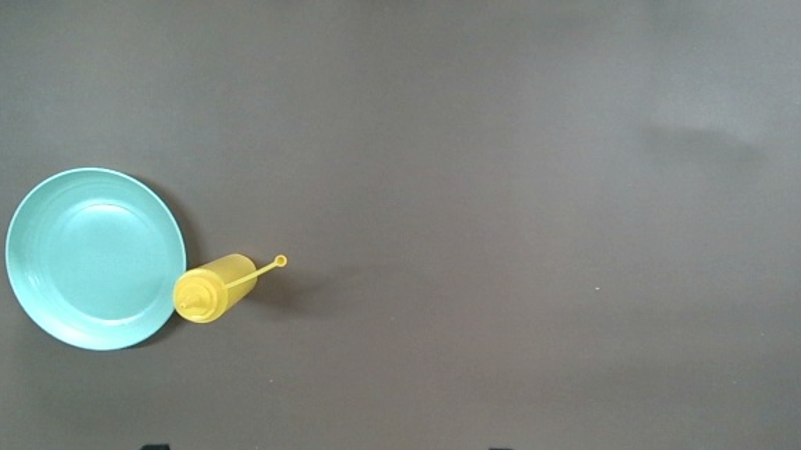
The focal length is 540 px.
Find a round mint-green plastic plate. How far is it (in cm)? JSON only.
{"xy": [94, 243], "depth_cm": 59.9}
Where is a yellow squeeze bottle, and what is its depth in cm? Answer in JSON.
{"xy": [213, 288], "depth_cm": 45.5}
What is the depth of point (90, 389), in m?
0.624
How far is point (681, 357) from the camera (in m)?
0.604
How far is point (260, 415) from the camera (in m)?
0.623
